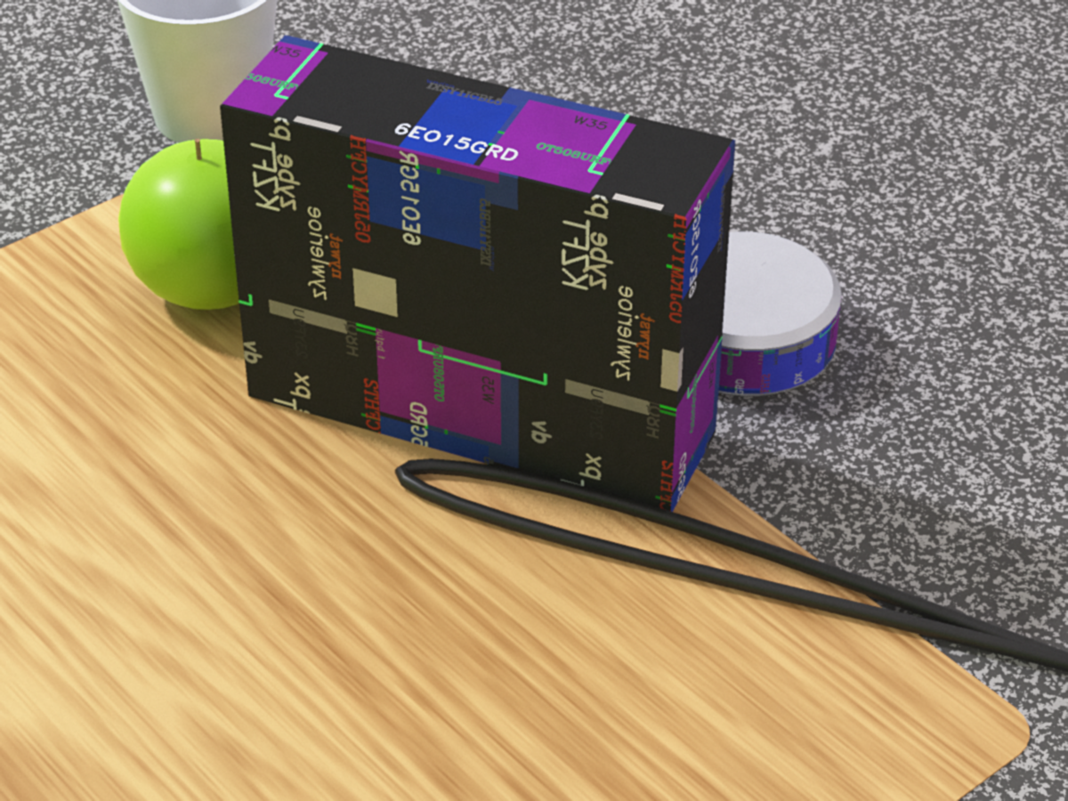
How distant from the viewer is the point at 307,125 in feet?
3.189

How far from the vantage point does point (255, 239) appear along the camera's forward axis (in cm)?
102.2

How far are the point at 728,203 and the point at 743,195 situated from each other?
0.226m

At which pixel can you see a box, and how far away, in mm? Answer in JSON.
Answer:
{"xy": [480, 267], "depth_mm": 982}

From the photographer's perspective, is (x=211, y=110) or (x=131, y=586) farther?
(x=211, y=110)

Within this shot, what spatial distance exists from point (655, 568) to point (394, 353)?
14.5 centimetres

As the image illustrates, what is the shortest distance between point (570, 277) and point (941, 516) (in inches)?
7.75

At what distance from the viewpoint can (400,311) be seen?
101.5 centimetres

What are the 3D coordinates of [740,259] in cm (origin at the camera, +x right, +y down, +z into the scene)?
(9.4, -6.4, 110.7)

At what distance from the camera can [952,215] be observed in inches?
46.94

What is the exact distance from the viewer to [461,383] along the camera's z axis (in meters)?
1.027

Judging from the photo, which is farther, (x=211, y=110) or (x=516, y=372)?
(x=211, y=110)

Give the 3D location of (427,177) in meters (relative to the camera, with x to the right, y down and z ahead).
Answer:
(-0.042, -0.089, 0.963)

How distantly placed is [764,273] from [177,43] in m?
0.314

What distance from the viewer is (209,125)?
48.24 inches

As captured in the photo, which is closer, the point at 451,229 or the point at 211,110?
the point at 451,229

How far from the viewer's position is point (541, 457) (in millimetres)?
1036

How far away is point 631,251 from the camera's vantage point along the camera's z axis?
37.23 inches
